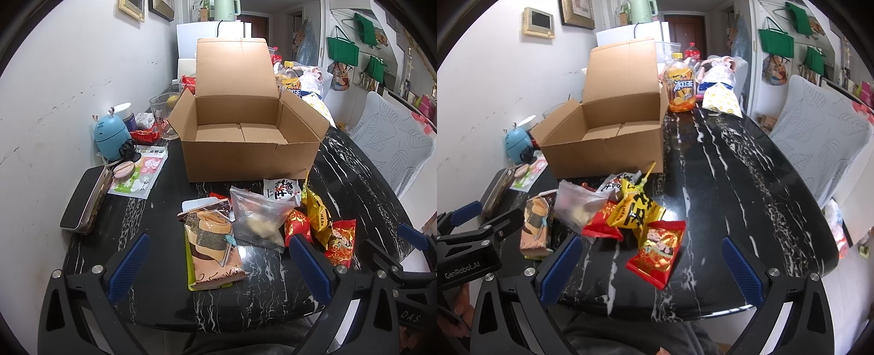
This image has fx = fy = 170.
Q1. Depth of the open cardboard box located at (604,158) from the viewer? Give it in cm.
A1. 27.9 centimetres

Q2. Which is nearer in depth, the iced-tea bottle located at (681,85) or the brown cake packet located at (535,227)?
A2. The brown cake packet

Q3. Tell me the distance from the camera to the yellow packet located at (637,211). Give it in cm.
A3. 19.4 centimetres

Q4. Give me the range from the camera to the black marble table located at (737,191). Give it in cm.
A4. 25.4 centimetres

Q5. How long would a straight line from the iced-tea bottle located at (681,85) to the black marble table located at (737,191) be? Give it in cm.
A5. 37.1 centimetres

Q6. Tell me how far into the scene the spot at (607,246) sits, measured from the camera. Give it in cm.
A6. 21.2 centimetres

